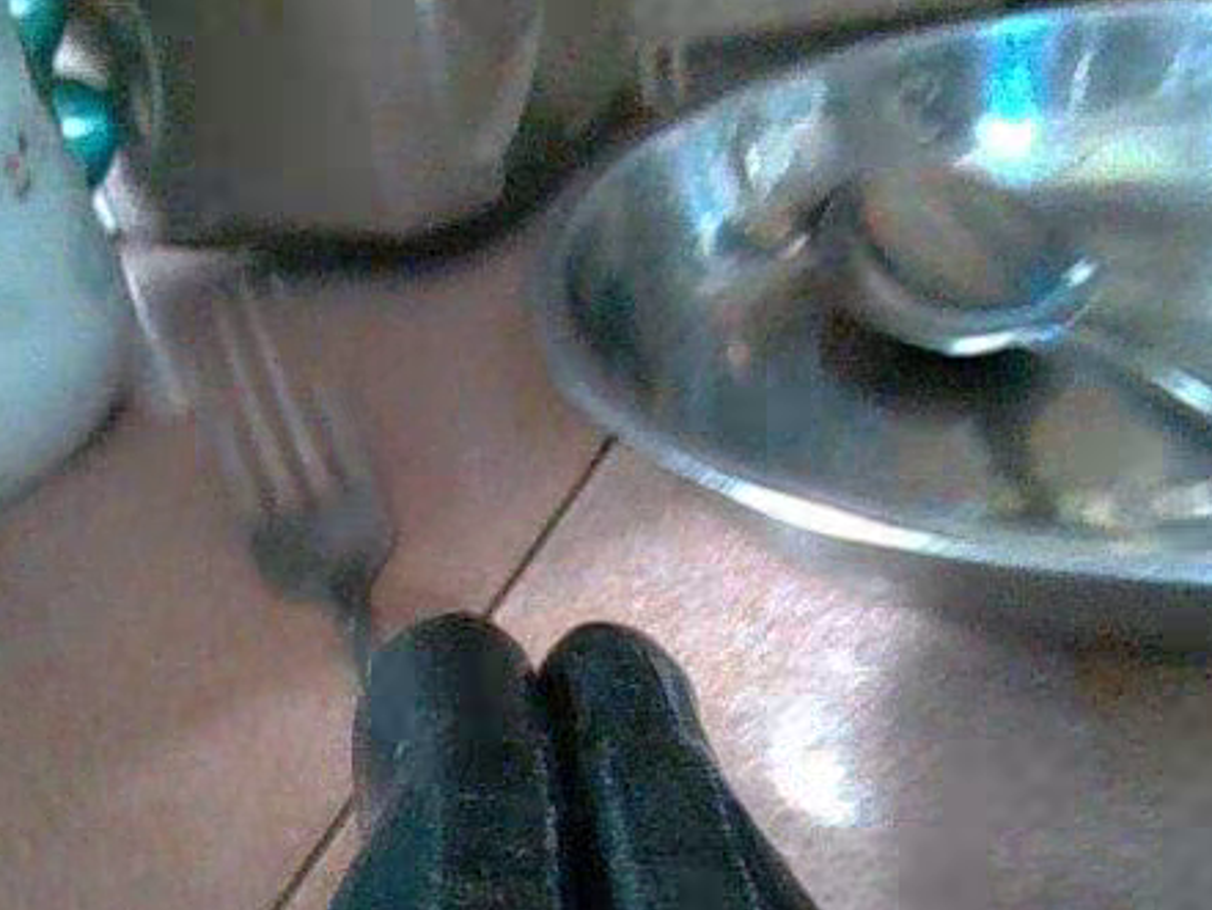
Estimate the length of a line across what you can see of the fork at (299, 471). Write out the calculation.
True span ≈ 2.6 cm
Opposite edges: (232, 499), (364, 445)
Apparent span = √((364 − 232)² + (499 − 445)²) = 143 px
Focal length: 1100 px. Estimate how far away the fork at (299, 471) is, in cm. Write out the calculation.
Depth = focal length × true span / apparent span = 1100 × 2.6 / 143 = 20.0 cm
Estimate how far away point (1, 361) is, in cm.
19.7
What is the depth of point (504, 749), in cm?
7.6
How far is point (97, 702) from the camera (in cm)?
16.9
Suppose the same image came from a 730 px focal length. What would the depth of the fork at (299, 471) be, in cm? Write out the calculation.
Depth = focal length × true span / apparent span = 730 × 2.6 / 143 = 13.3 cm
